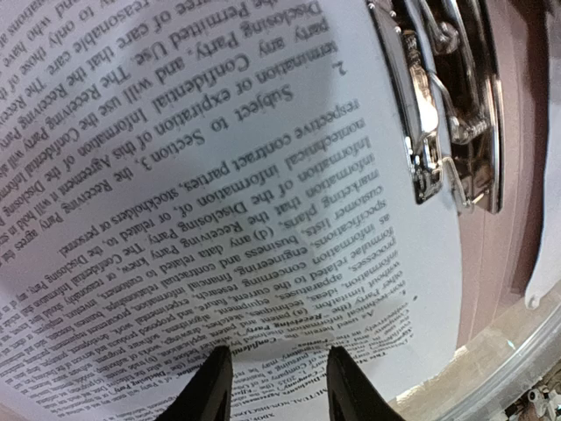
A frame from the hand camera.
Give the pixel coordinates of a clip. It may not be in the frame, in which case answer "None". (x=423, y=105)
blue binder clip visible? Nope.
